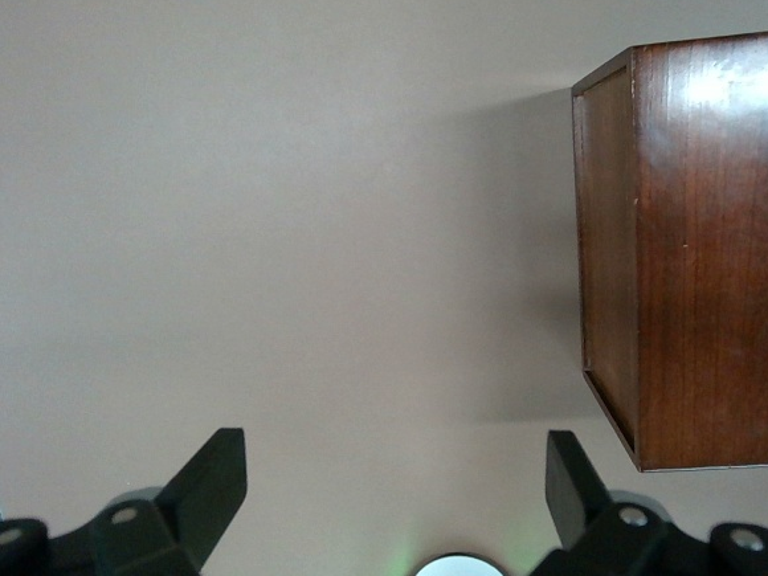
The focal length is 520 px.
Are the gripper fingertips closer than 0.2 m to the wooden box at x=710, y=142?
No.
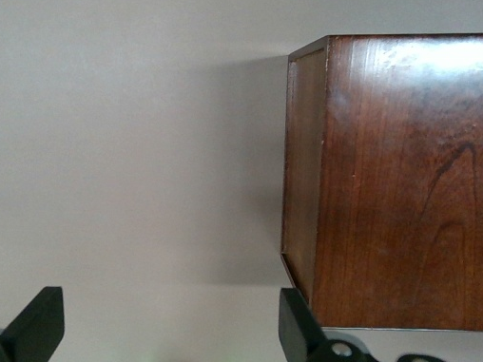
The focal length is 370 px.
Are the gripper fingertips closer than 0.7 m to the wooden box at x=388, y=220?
Yes.
